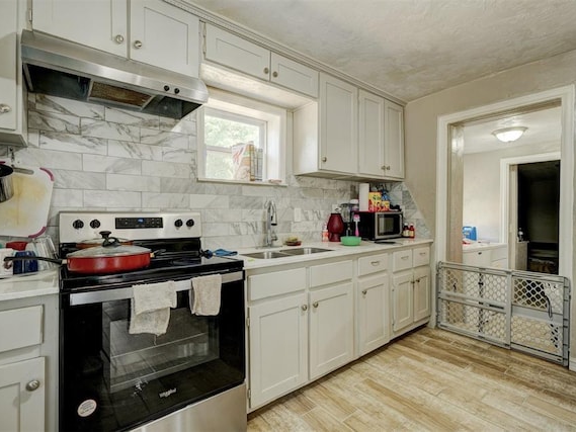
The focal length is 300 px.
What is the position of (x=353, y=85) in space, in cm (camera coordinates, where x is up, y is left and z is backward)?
(119, -60, -274)

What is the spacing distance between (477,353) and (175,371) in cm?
240

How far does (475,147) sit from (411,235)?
2.72 m

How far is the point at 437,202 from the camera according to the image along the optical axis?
9.97 feet

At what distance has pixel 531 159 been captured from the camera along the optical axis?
460 centimetres

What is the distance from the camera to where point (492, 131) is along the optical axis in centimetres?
397

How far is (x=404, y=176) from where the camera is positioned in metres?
3.31

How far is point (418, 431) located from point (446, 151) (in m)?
2.47

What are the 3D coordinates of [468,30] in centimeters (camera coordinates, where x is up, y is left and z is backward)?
(122, -119, -200)

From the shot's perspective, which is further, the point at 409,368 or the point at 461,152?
the point at 461,152

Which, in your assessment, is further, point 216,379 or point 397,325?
point 397,325

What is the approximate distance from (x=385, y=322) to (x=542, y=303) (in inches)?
49.8

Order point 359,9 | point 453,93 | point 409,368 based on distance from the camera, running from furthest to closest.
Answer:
point 453,93, point 409,368, point 359,9

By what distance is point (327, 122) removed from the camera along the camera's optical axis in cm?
252

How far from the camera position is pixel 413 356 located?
2441mm

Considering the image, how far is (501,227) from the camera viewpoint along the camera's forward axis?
492 centimetres

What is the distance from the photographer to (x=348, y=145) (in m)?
2.72

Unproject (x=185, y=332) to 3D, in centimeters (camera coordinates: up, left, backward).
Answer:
(-53, 47, -137)

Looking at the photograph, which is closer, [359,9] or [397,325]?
[359,9]

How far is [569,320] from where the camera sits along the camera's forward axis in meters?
2.26

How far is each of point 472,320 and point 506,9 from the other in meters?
2.57

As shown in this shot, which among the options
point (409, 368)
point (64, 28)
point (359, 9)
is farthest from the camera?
point (409, 368)

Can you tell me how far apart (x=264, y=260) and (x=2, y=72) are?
1.42m
